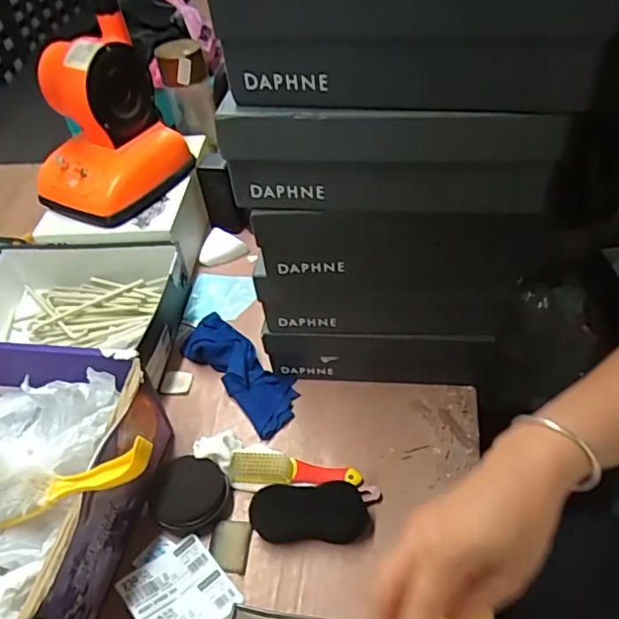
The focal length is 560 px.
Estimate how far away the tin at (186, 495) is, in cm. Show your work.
Endpoints: (151, 496), (233, 496)
True size ≈ 9.7 cm
Apparent size = 233 - 151 = 82 px
Distance = focal length · true size / apparent size = 560 · 9.7 / 82 = 66.2 cm
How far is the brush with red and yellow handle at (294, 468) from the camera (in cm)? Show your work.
Endpoints: (226, 470), (361, 474)
True size ≈ 16.5 cm
Apparent size = √((361 - 226)² + (474 - 470)²) = 135 px
Distance = focal length · true size / apparent size = 560 · 16.5 / 135 = 68.4 cm
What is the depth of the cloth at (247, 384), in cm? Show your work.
Endpoints: (198, 322), (290, 421)
True size ≈ 19.3 cm
Apparent size = √((290 - 198)² + (421 - 322)²) = 135 px
Distance = focal length · true size / apparent size = 560 · 19.3 / 135 = 80.1 cm
